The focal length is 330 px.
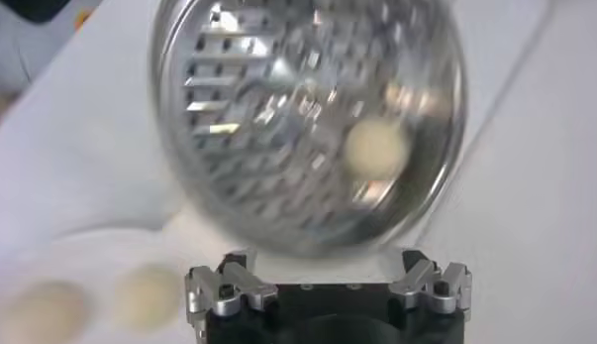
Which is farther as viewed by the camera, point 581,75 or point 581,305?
point 581,75

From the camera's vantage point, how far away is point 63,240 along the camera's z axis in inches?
15.62

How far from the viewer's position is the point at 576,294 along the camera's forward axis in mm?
420

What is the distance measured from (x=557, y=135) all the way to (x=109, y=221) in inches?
27.95

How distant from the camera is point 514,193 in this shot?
20.77 inches

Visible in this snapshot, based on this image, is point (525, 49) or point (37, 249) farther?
point (525, 49)

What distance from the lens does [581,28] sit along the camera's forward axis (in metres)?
0.684

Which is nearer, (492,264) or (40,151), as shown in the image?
(40,151)

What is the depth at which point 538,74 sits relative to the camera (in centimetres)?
68.7

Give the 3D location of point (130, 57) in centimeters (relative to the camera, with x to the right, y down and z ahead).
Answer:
(-21.3, -14.5, 42.0)

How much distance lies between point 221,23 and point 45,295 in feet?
1.252

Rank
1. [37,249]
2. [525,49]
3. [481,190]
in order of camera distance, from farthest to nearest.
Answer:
[525,49]
[481,190]
[37,249]

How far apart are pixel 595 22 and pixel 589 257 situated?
539 mm

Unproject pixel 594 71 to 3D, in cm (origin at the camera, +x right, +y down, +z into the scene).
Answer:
(54.1, -18.2, 57.8)

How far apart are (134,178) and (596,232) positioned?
25.31 inches

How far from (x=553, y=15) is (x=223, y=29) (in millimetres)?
759

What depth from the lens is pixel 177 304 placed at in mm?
442

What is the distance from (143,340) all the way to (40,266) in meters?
0.157

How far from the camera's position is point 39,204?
1.294ft

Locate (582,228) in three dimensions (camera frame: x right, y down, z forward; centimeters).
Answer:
(40.9, 8.1, 45.1)

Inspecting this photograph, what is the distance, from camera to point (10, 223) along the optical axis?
38.5 centimetres

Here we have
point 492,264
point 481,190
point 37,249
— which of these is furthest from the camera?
point 481,190

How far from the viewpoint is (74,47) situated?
400 millimetres
